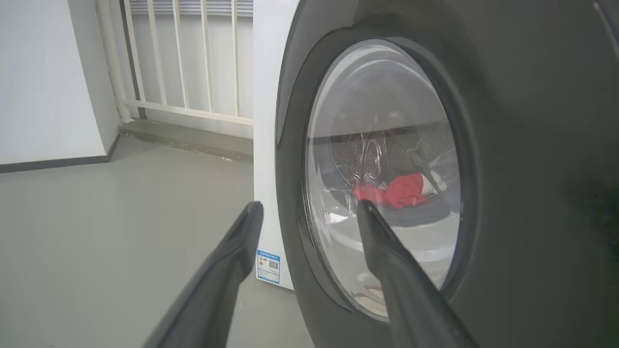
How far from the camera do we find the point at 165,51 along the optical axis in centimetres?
138.4

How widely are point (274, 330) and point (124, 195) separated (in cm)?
97.5

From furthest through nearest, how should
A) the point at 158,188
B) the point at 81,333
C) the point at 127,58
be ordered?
the point at 127,58 > the point at 158,188 > the point at 81,333

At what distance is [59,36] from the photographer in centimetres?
104.7

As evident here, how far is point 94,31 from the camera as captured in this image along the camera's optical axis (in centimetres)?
126.9

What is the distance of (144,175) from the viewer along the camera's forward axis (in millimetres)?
1247

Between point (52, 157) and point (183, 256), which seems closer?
point (183, 256)

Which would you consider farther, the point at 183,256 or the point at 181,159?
the point at 181,159

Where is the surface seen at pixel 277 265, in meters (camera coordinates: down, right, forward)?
(0.212, -0.091, 0.640)

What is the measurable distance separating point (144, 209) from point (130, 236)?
184 millimetres

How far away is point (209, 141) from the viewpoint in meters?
1.53

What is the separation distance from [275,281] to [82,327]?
475 mm

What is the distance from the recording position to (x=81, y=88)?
1.18 metres

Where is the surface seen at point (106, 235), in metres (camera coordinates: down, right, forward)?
(0.173, -0.747, 0.831)

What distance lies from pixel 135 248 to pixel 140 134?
3.866 ft

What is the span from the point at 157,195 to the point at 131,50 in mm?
1031

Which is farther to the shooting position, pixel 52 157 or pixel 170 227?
pixel 52 157

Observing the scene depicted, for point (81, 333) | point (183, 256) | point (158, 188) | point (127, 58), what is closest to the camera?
point (81, 333)

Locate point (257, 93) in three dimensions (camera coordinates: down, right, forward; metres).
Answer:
(-0.180, -0.103, 0.449)

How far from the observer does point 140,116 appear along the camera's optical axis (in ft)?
5.52

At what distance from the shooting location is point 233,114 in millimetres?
1496

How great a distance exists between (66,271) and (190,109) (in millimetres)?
1128

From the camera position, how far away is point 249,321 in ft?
1.98
